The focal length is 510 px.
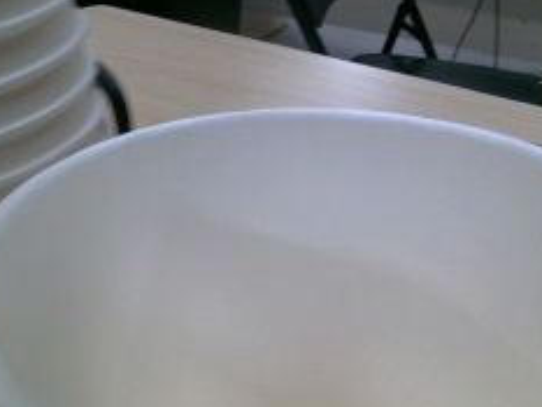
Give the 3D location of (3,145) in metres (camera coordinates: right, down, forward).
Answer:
(-0.074, -0.016, 0.134)

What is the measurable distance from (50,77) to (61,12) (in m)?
0.019

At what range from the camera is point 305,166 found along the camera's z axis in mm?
97

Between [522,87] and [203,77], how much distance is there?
27.69 inches

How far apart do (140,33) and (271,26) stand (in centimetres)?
151.0

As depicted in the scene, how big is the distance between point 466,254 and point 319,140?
33 mm

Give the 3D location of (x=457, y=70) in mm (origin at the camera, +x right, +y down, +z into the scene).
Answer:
(359, -258, 987)

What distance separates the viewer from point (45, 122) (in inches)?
5.49

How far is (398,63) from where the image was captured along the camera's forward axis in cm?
102.3

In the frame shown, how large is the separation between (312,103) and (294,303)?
0.336 metres

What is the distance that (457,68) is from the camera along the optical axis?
0.993 meters

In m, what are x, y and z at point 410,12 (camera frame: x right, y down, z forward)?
(0.293, -0.403, 1.062)

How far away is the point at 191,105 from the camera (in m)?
0.418

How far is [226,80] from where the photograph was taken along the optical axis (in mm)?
458

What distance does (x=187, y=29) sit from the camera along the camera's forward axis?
0.566 meters

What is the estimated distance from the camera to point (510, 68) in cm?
150.4

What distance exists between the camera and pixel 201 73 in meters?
0.471

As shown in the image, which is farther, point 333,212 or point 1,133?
point 1,133

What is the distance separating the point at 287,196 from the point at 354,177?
13 millimetres
